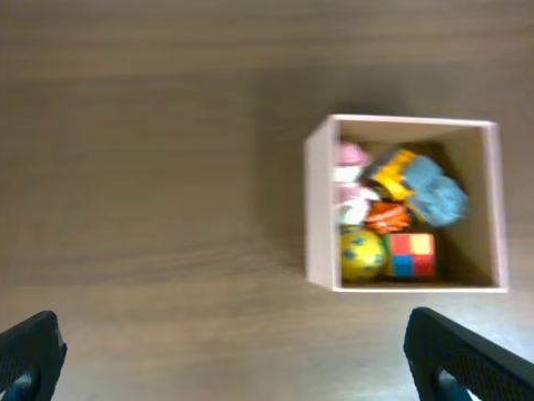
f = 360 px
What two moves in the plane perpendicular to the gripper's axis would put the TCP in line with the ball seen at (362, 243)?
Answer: Right: 14.3 cm, then down: 15.4 cm
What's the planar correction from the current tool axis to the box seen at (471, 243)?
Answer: Right: 27.9 cm, then down: 16.2 cm
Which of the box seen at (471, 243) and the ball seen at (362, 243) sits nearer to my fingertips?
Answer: The ball
